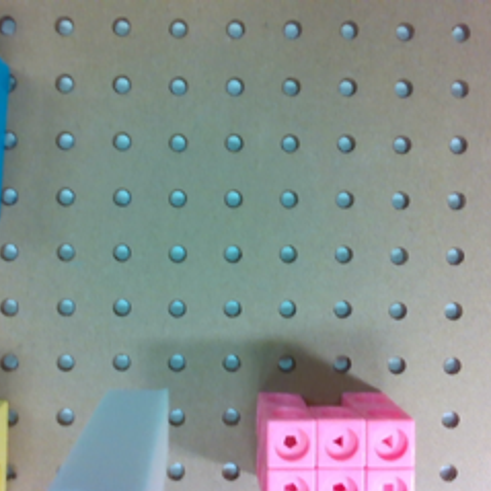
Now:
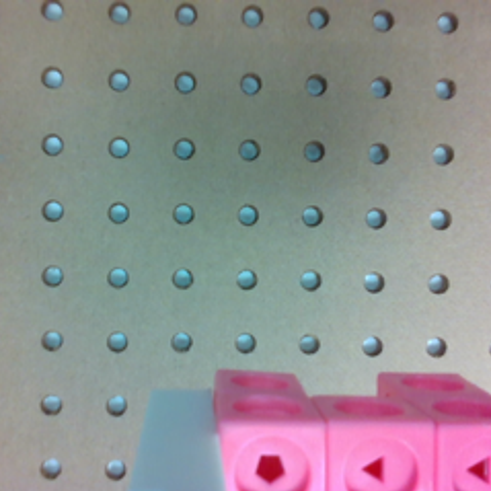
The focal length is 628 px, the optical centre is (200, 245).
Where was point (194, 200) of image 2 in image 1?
[240, 297]
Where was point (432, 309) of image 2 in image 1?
[442, 387]
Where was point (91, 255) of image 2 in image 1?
[153, 345]
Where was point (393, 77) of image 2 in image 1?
[408, 193]
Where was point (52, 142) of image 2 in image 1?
[120, 250]
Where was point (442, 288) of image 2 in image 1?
[451, 369]
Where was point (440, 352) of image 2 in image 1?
[449, 423]
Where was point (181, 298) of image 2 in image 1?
[230, 380]
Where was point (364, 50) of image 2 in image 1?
[383, 171]
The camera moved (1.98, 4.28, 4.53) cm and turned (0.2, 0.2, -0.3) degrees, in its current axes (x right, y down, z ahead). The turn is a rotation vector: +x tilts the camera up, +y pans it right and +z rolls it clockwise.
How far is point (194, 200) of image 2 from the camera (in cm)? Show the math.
In image 1: (240, 297)
Lens distortion: small
Without the rotation = (240, 297) rotated by (-0.2, -0.2, 0.3) degrees = (238, 299)
Parallax in y = 299 − 200 = 99 px
Pixels from centre = 299 − 245 = 54 px
Depth = (focal length × move down − pixels from centre × move ahead) ÷ parallax = (628 × 4.28 − 54 × 4.53) ÷ 99 = (2687.84 − 244.62) ÷ 99 = 2443.22 ÷ 99 = 24.7 cm
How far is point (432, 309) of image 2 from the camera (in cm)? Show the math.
In image 1: (442, 387)
Lens distortion: small
Without the rotation = (442, 387) rotated by (-0.2, -0.2, 0.3) degrees = (439, 390)
Parallax in y = 390 − 309 = 81 px
Pixels from centre = 390 − 245 = 145 px
Depth = (focal length × move down − pixels from centre × move ahead) ÷ parallax = (628 × 4.28 − 145 × 4.53) ÷ 81 = (2687.84 − 656.85) ÷ 81 = 2030.99 ÷ 81 = 25.1 cm
